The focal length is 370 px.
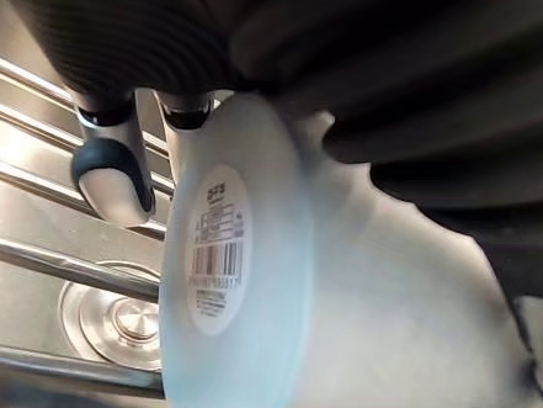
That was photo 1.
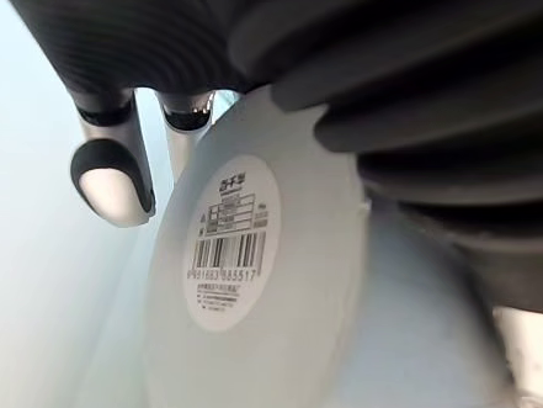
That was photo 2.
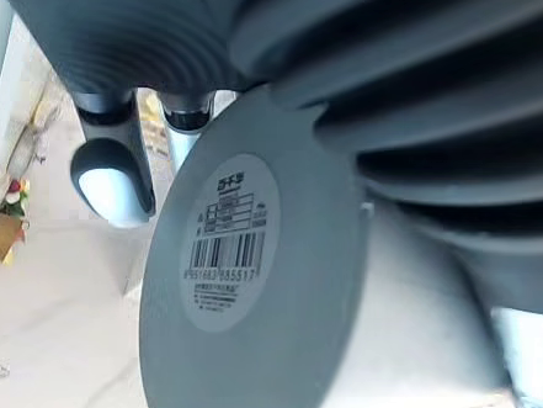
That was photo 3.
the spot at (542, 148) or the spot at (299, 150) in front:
the spot at (542, 148)
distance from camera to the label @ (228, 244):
8.9cm
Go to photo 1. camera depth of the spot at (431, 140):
5.8cm
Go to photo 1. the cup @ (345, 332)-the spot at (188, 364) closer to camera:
the cup @ (345, 332)
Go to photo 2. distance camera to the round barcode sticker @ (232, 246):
8.9cm
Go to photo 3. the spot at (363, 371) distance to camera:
6.0cm
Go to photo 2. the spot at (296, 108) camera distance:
7.1cm
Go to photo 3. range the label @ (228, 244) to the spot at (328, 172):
3.2cm
